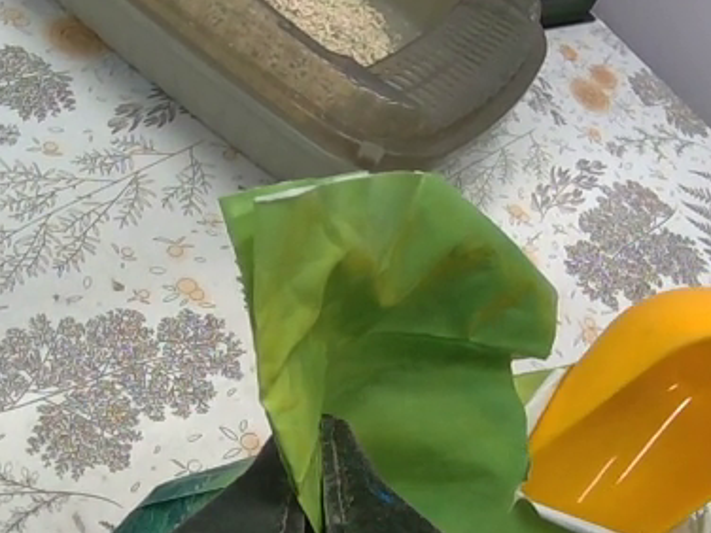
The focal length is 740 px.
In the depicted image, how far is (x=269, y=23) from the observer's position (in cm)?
41.3

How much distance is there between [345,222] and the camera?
106 mm

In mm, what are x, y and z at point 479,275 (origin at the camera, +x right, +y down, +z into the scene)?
(25, 2, 152)

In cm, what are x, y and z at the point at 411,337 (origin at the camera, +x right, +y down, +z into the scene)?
(1.2, 1.5, 15.7)

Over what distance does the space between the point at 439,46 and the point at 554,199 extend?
155mm

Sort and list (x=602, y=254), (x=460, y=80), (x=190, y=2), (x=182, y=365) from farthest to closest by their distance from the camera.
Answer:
1. (x=602, y=254)
2. (x=460, y=80)
3. (x=190, y=2)
4. (x=182, y=365)

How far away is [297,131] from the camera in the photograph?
1.385 ft

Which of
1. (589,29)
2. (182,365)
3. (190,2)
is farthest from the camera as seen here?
(589,29)

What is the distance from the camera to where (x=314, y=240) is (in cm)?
10.1

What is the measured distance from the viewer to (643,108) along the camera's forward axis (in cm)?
70.0

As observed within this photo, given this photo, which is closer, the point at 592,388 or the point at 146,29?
the point at 592,388

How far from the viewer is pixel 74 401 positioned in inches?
13.63

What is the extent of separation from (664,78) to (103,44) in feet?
1.848

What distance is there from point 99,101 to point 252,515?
1.394 feet

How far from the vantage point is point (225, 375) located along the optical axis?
385 mm

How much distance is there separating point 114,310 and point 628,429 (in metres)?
0.273

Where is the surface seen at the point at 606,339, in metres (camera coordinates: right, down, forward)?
(0.069, 0.020, 0.205)

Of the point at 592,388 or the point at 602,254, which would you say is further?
the point at 602,254

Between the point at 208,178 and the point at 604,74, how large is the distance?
0.421 m

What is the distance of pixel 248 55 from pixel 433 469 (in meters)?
0.305

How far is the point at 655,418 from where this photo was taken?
0.195 metres

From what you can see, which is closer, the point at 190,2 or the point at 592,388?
the point at 592,388

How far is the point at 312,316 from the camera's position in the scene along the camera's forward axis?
103 mm
